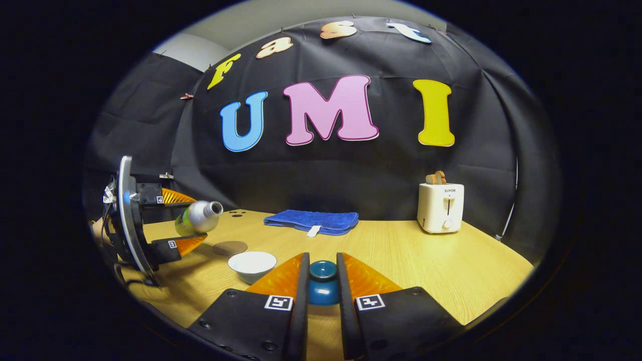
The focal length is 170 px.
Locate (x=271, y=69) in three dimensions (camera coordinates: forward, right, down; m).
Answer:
(0.618, -0.273, -0.703)

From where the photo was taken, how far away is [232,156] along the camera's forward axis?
800 millimetres

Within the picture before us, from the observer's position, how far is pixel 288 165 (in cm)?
69.9

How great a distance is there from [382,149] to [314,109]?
0.332 metres

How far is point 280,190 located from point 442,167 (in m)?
0.706

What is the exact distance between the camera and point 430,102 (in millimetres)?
411

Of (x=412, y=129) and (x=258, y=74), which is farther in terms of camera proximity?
(x=258, y=74)

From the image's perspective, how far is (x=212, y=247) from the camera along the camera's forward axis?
1.095ft

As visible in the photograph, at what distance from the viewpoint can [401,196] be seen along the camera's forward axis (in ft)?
1.845

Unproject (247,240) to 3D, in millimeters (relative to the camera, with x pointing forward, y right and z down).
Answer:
(430, -231, 196)

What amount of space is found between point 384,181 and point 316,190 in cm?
28.4

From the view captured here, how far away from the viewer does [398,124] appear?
19.51 inches

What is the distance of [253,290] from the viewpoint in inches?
2.74

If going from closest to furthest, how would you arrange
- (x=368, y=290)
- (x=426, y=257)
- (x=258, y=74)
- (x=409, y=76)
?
1. (x=368, y=290)
2. (x=426, y=257)
3. (x=409, y=76)
4. (x=258, y=74)

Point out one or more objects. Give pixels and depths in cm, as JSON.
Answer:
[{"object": "wooden table", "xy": [426, 260], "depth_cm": 24.5}, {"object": "white teacup", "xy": [253, 264], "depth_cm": 21.5}, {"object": "white toaster", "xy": [441, 206], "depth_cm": 33.7}, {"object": "blue teacup lid", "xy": [321, 286], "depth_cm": 9.8}, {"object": "round brown coaster", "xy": [229, 247], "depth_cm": 34.5}, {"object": "folded blue towel", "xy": [314, 221], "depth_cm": 59.9}]

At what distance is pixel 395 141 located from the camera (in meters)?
0.518

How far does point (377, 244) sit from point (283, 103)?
734mm

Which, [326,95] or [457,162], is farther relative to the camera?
[326,95]
